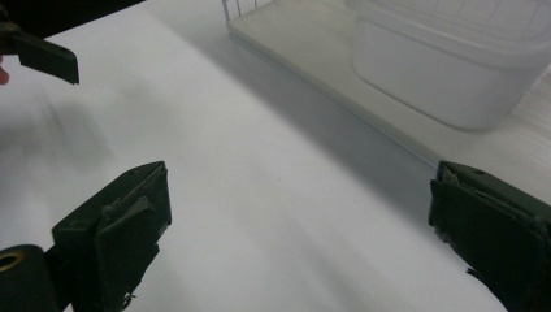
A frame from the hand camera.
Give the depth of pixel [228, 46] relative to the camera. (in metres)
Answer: 0.310 m
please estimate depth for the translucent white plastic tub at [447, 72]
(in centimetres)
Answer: 17.0 cm
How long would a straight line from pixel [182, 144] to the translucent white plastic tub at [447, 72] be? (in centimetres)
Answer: 19.4 cm
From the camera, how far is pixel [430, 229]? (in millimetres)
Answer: 169 mm
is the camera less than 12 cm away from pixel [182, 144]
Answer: no
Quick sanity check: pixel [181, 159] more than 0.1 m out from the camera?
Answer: yes
